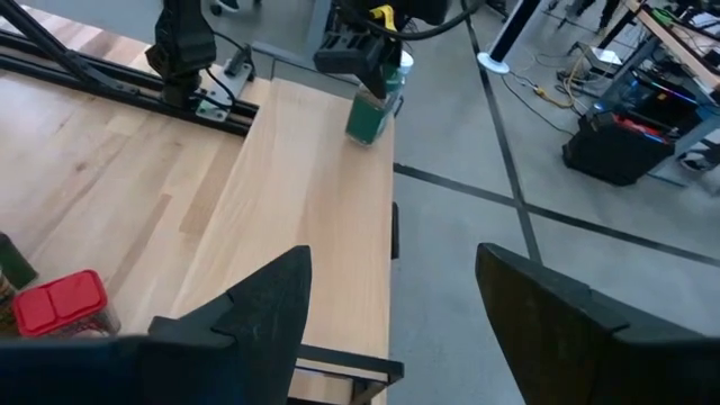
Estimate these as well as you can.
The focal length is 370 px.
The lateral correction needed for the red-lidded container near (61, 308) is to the left.
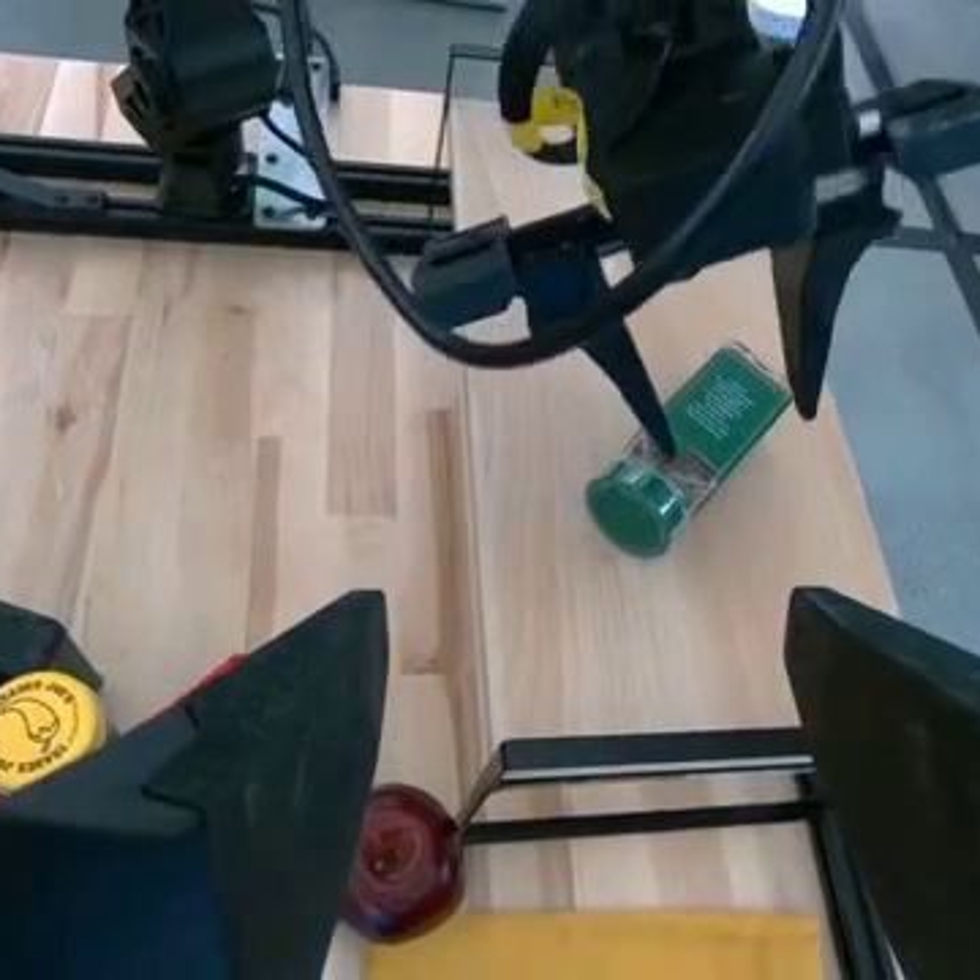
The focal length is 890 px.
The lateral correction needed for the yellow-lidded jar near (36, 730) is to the left.
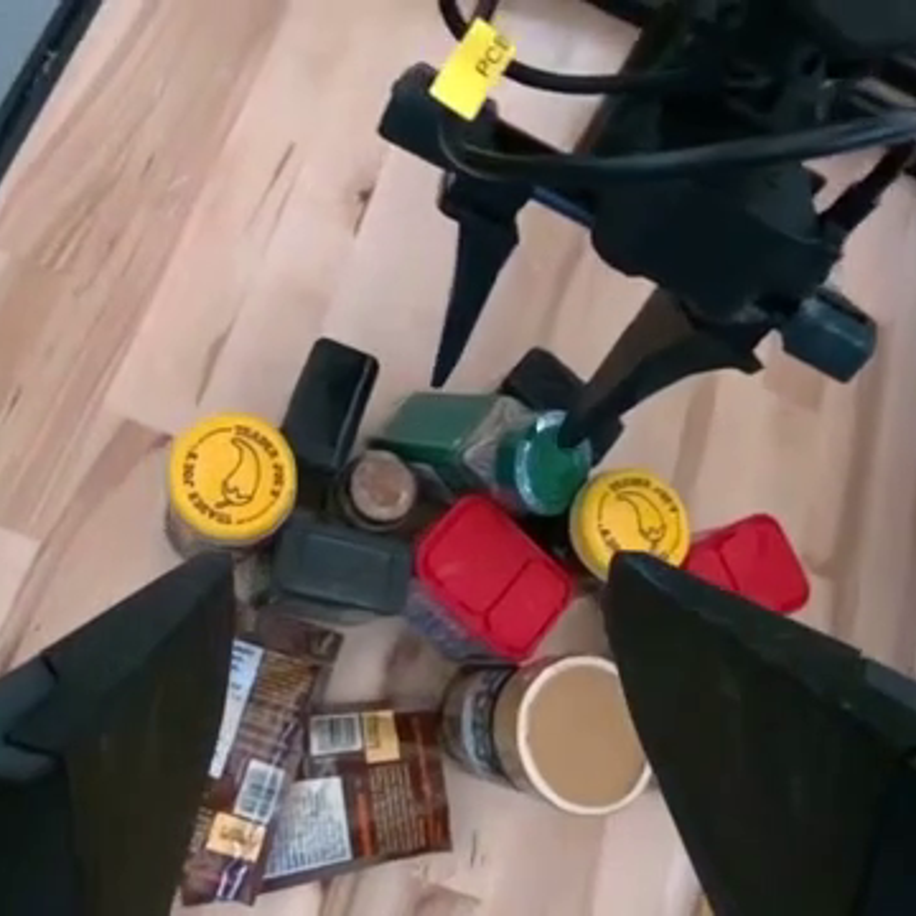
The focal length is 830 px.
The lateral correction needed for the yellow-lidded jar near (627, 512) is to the right.
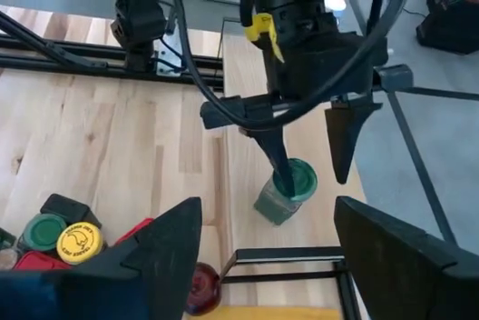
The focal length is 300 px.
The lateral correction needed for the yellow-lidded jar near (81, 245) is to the left.
